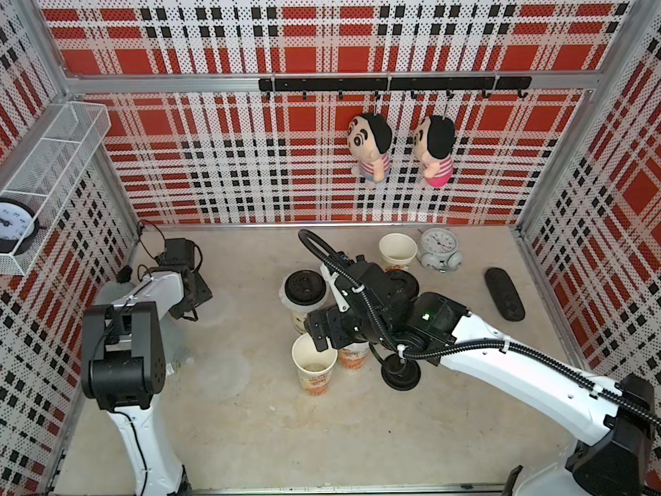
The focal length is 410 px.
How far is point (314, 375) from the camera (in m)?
0.780
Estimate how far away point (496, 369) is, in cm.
46.9
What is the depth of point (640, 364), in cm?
84.1
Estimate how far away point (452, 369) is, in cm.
50.4
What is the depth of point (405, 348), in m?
0.505
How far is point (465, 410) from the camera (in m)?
0.887
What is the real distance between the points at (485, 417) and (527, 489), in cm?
26.7
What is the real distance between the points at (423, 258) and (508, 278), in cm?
22.5
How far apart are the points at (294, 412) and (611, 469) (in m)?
0.588
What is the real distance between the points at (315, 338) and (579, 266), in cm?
77.2
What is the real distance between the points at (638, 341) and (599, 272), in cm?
18.1
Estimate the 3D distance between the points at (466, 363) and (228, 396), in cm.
58.9
